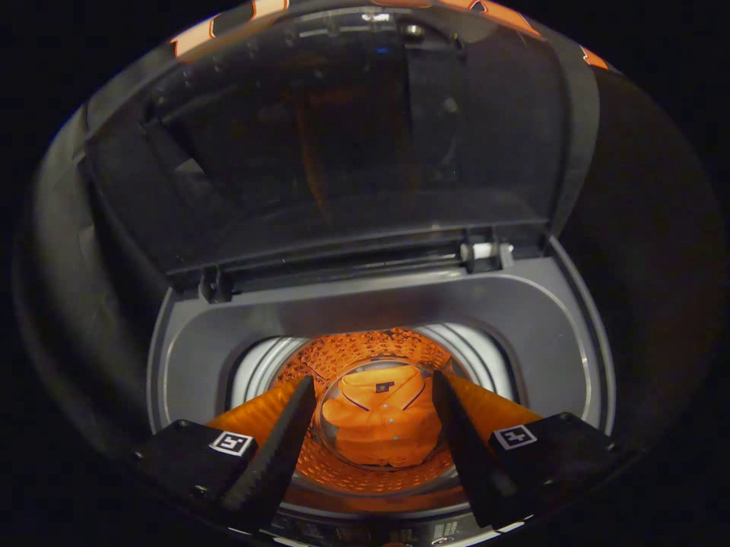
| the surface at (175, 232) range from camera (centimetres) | 17.8 |
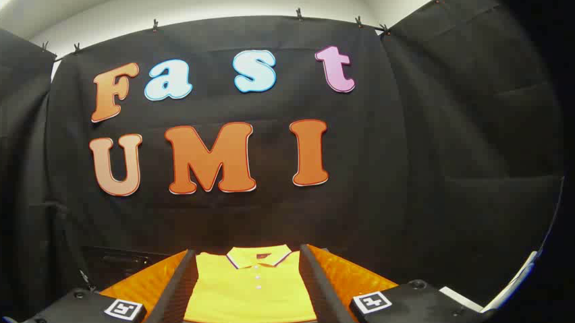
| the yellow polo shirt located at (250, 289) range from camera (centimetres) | 38.2 |
